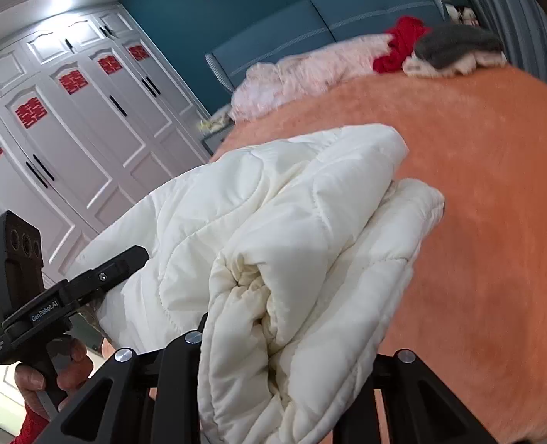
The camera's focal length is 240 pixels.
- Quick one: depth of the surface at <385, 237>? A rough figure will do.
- The camera is separated from the surface at <385, 237> by 9 centimeters.
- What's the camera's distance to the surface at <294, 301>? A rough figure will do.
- Along the camera's viewing axis, the surface at <294, 301> is 7 centimeters out.
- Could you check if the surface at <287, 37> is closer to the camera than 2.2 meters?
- Yep.
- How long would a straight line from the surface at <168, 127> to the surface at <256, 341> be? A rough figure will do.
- A straight line from the surface at <168, 127> to the surface at <256, 341> would be 202 centimeters long.
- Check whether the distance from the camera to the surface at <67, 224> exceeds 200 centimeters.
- Nope.
